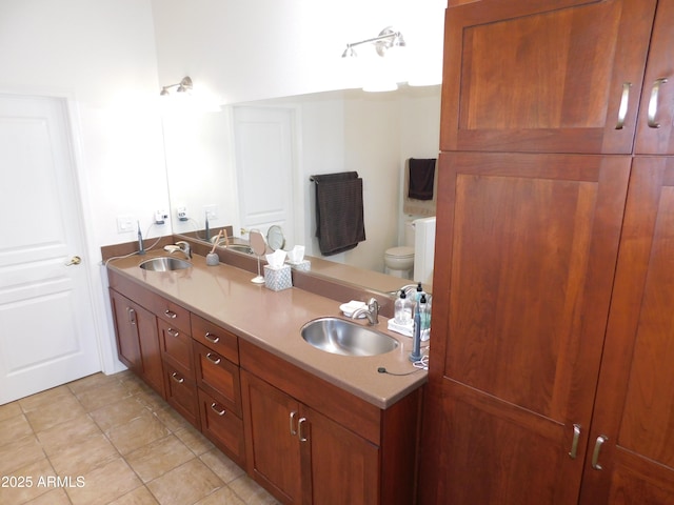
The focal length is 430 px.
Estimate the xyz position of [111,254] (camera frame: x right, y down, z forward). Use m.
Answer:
(-1.63, 0.01, 3.07)

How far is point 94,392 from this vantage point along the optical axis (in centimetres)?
298

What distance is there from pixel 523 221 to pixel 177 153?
2742 mm

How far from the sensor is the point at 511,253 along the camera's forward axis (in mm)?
1176

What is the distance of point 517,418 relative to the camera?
1.25 metres

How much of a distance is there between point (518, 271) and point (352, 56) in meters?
1.11

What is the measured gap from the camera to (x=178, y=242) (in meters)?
3.33

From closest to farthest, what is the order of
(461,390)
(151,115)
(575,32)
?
(575,32), (461,390), (151,115)

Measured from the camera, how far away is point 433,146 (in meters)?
1.86

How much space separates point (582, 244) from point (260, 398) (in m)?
1.40

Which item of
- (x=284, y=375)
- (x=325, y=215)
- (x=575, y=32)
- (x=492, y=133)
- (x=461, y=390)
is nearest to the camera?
(x=575, y=32)

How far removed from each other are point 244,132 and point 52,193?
1.36 meters

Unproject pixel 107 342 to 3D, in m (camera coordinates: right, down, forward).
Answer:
(-1.70, 0.67, 3.18)

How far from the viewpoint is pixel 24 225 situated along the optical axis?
8.99 ft

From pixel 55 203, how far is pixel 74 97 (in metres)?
0.70

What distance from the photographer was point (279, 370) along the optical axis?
1.73 meters

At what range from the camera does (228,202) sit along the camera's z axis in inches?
117

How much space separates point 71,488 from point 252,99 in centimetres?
223

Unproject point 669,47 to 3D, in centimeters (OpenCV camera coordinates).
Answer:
(67, -41, 86)

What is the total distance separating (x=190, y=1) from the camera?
2.64 metres

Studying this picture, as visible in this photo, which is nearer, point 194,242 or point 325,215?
point 325,215

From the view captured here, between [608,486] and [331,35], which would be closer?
[608,486]

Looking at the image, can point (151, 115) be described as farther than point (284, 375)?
Yes
